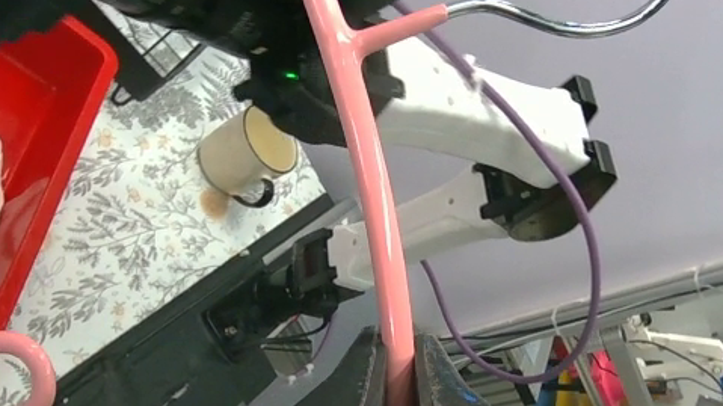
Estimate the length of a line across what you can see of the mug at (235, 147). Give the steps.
Physical size ~ 9.1 cm
Edges: (214, 129), (272, 179)
Size in pixels = sqrt((272 - 214)**2 + (179 - 129)**2) = 77 px
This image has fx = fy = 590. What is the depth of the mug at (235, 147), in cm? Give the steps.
Distance from the camera = focal length * physical size / size in pixels = 590 * 9.1 / 77 = 69.7 cm
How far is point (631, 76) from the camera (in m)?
0.745
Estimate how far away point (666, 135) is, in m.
0.765
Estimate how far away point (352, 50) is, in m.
0.123
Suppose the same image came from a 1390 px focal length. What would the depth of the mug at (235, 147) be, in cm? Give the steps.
Distance from the camera = focal length * physical size / size in pixels = 1390 * 9.1 / 77 = 164.3 cm
